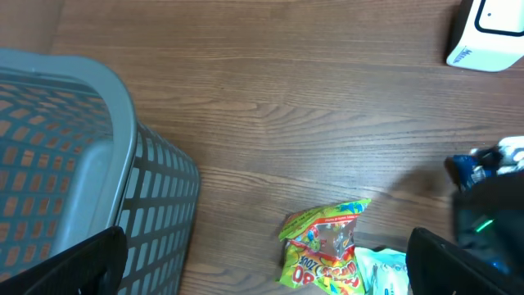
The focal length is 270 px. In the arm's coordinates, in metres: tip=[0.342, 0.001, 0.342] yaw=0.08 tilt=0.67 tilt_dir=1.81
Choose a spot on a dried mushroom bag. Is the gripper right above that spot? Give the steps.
Dried mushroom bag: at (317, 230)
Where the gripper would land: (288, 212)
Gap right in the image ≈ 0.043 m
Gap up in the image ≈ -0.025 m
Image right, in the arm's axes = (cos(yaw), sin(yaw)) = (cos(0.08), sin(0.08)) = (0.997, 0.080)
Image up, in the arm's axes = (-sin(yaw), cos(yaw)) = (-0.080, 0.997)
Move = gap right × image right + gap up × image up = 0.043 × (0.997, 0.080) + (-0.025) × (-0.080, 0.997) = (0.045, -0.021) m
Target = tip + move = (0.342, 0.001) + (0.045, -0.021) = (0.387, -0.020) m
Length of the move = √(0.045² + (-0.021)²) = 0.050 m
Lined up (within 0.02 m)? 0.050 ≥ 0.02, so no
